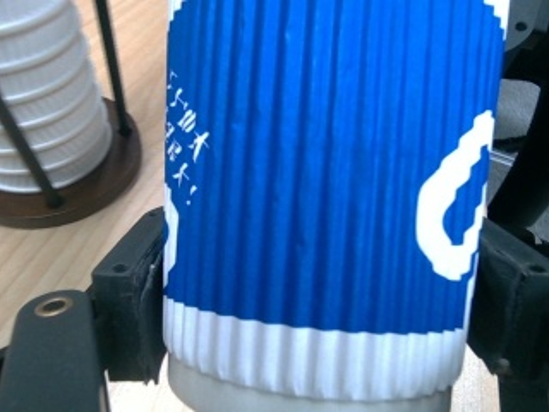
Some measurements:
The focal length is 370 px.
What's the depth of pixel (x=450, y=124) in this frame? (in cm) Format: JSON -> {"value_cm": 5.7}
How distant is pixel (x=304, y=76) from pixel (x=117, y=109)? (in cm) Format: JSON -> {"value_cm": 19.9}
Given pixel (x=26, y=74) and pixel (x=189, y=96), return the one closer to the camera. Format: JSON -> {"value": "pixel (x=189, y=96)"}
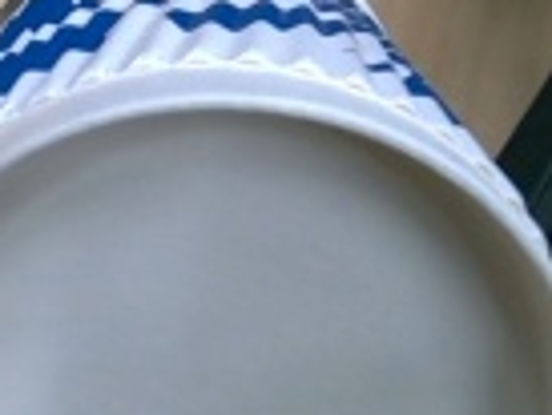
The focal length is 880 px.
What's the depth of pixel (x=537, y=271) in this frame? (in cm) Format: JSON -> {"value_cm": 7.1}
How distant is pixel (x=62, y=304) from pixel (x=537, y=271)? (in cm) Format: JSON -> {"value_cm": 3.6}
Given pixel (x=219, y=336) and pixel (x=489, y=34), return the one closer to the camera. Format: JSON -> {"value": "pixel (x=219, y=336)"}
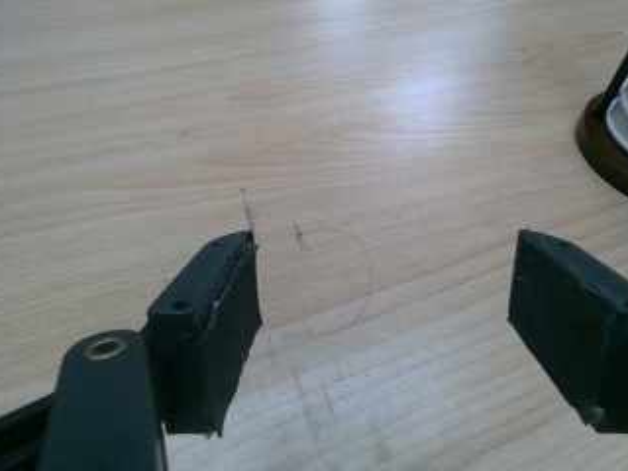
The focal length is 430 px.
What's the depth of pixel (x=205, y=299) in this frame? (in cm) Format: JSON -> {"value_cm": 7.6}
How distant is pixel (x=199, y=34) from pixel (x=619, y=403)? (in cm) Format: JSON -> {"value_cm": 33.8}
Given pixel (x=546, y=163) and pixel (x=566, y=269), return the one closer to the camera. Format: JSON -> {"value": "pixel (x=566, y=269)"}
